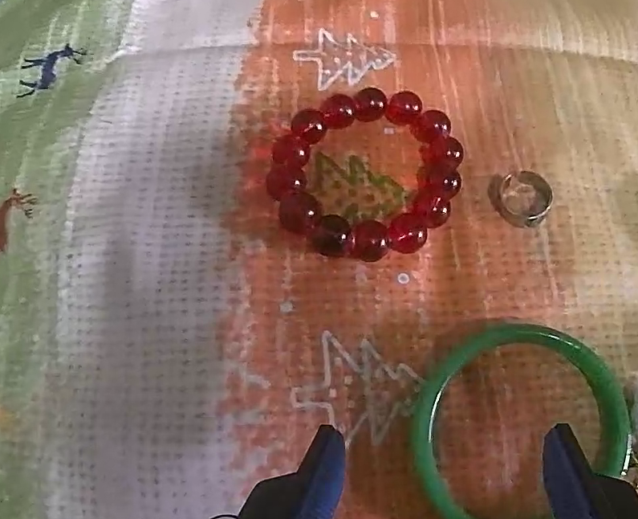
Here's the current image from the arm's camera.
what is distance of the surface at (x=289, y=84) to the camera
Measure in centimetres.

It's about 19.4 centimetres away.

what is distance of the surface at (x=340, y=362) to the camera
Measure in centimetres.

It's about 15.0 centimetres away.

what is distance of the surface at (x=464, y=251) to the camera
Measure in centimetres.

It's about 16.5 centimetres away.

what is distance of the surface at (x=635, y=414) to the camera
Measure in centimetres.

It's about 13.5 centimetres away.

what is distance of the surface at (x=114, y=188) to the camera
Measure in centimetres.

It's about 17.7 centimetres away.

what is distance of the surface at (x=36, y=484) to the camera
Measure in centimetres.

It's about 13.4 centimetres away.

